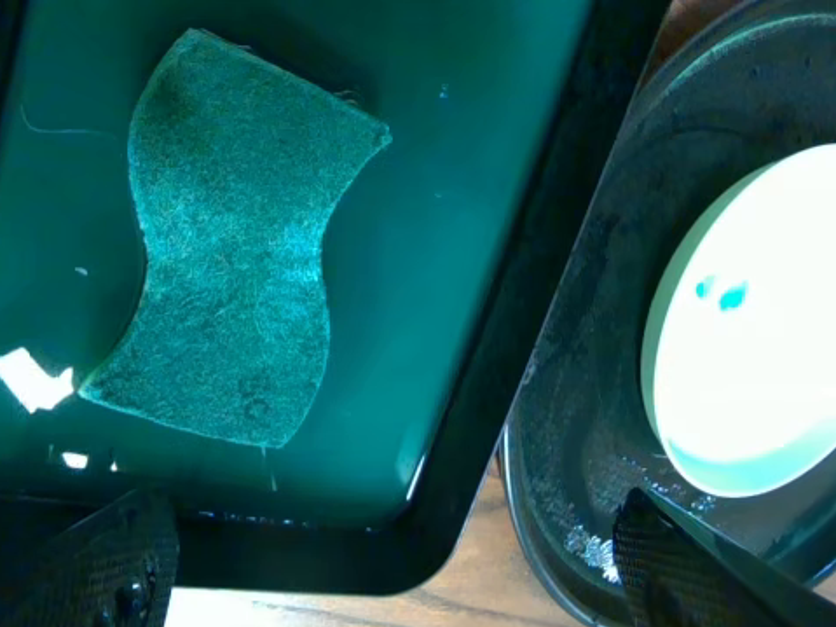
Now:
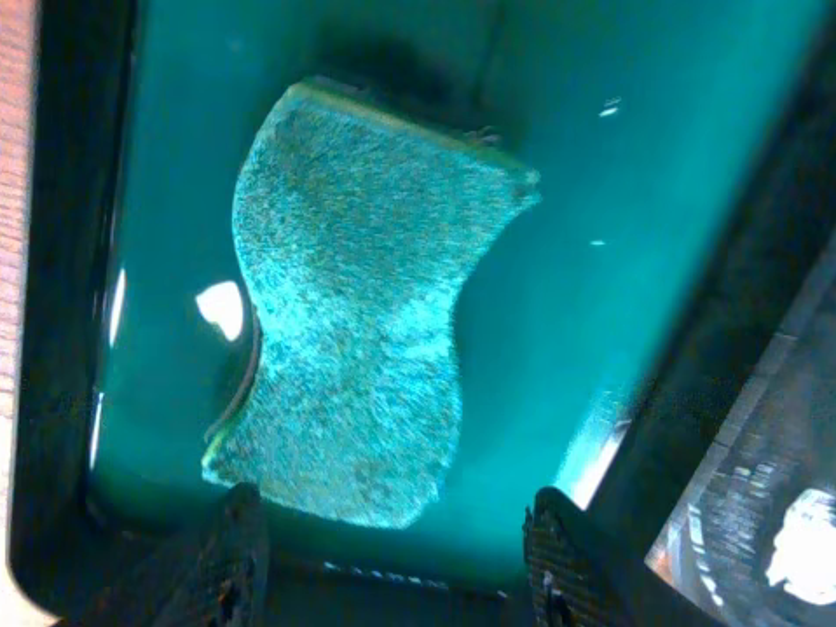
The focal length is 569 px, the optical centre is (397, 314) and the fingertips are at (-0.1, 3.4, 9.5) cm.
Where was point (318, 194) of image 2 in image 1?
[214, 119]
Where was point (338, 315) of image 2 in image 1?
[227, 230]
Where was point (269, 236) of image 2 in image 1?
[165, 156]
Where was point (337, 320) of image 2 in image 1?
[226, 236]
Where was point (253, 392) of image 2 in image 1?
[138, 314]
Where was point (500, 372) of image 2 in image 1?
[359, 310]
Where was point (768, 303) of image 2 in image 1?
[558, 236]
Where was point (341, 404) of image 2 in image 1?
[227, 316]
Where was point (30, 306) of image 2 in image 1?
out of view
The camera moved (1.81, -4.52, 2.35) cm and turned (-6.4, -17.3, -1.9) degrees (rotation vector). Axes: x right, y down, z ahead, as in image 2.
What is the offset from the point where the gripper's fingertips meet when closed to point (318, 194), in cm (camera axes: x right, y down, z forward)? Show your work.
Same point in image 1: (214, 119)
Lens distortion: small
Without the rotation = (214, 119) rotated by (6.4, 17.3, 1.9) degrees = (395, 53)
Shift in y = 53 - 194 = -141 px
Pixels from centre = 53 - 314 = -261 px
Depth = (focal length · move down - pixels from centre · move ahead) / shift = (569 · (-4.52) - (-261) · 2.35) / (-141) = (-2571.88 - (-613.35)) / (-141) = -1958.53 / (-141) = 13.9 cm
Right of the camera = (x - centre x) · depth / focal length = (318 - 397) · 13.9 / 569 = -1.9 cm
Down from the camera = (y - centre y) · depth / focal length = (194 - 314) · 13.9 / 569 = -2.9 cm
Offset = (right, down, depth) - fingertips = (-1.9, -2.9, 13.9) - (-0.1, 3.4, 9.5) = (-1.8, -6.3, 4.4) cm
Between the fingers? no
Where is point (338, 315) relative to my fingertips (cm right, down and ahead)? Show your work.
Same point in image 1: (227, 230)
Lens distortion: small
Without the rotation = (227, 230) rotated by (6.4, 17.3, 1.9) degrees = (406, 165)
Shift in y = 165 - 315 = -150 px
Pixels from centre = 165 - 314 = -149 px
Depth = (focal length · move down - pixels from centre · move ahead) / shift = (569 · (-4.52) - (-149) · 2.35) / (-150) = (-2571.88 - (-350.15)) / (-150) = -2221.73 / (-150) = 14.8 cm
Right of the camera = (x - centre x) · depth / focal length = (338 - 397) · 14.8 / 569 = -1.5 cm
Down from the camera = (y - centre y) · depth / focal length = (315 - 314) · 14.8 / 569 = 0.0 cm
Offset = (right, down, depth) - fingertips = (-1.5, 0.0, 14.8) - (-0.1, 3.4, 9.5) = (-1.4, -3.4, 5.3) cm
Between the fingers? no
